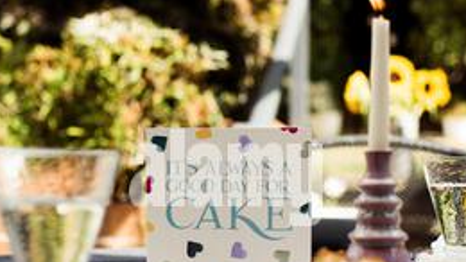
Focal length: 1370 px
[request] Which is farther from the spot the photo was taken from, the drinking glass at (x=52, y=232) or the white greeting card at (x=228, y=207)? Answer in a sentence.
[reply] I think the white greeting card.
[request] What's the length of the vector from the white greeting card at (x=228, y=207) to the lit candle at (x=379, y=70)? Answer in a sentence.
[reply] That's roughly 8.4in.
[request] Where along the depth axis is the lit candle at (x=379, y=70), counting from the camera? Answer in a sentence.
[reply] The depth is 44.0in.
